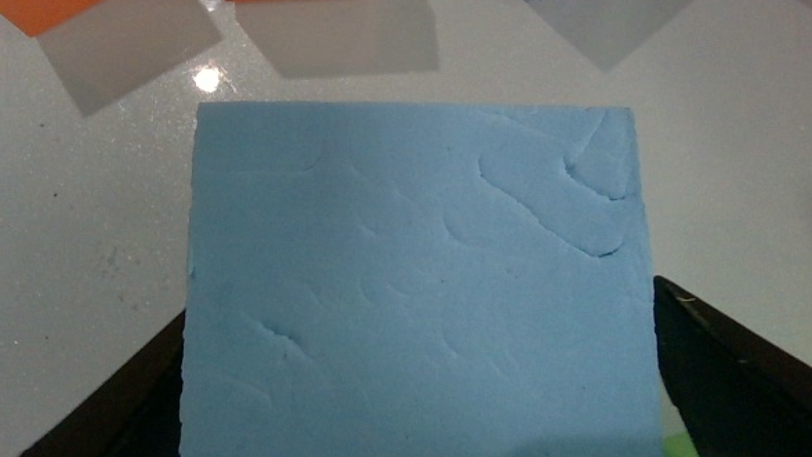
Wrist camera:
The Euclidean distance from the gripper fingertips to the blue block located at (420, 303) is 3.2cm.
